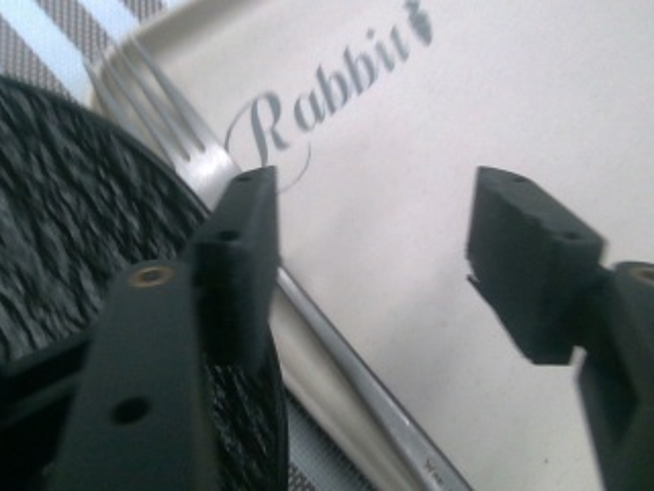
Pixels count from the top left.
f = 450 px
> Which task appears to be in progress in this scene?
Possibly handling tableware
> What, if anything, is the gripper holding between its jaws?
The gripper is not holding anything between its jaws.
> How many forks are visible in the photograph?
There is one fork visible.
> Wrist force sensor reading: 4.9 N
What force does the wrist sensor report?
4.9 N
> The fork near (221, 168) — depth (centimeters)? Leave out the unit.
14.8
> What distance separates the fork near (221, 168) from the spot at pixel (199, 162) (centimeters)? Leave out the unit.
0.7
> distance camera the spot at pixel (319, 80)
(Unit: centimeters) Leave out the unit.
16.0
